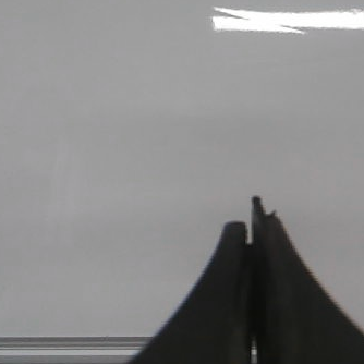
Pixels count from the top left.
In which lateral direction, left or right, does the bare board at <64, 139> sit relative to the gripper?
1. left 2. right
1
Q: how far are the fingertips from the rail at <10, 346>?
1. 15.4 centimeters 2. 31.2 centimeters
2
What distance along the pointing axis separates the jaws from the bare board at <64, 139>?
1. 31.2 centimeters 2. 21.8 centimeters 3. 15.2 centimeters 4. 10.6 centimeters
2
